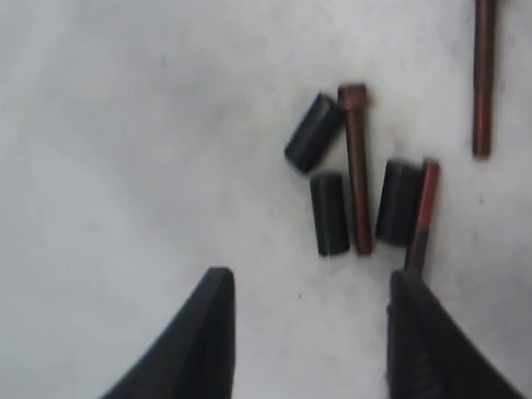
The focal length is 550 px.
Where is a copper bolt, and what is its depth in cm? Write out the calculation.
Pixel: (353, 98)
Edges: (352, 83), (357, 251)
Span in pixels = √((357 - 352)² + (251 - 83)²) = 168 px
Real span ≈ 8.0 cm
Depth = focal length × real span / span in pixels = 550 × 8.0 / 168 = 26.2 cm
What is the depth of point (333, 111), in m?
0.252
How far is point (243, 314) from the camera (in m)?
0.296
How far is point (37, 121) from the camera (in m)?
0.308
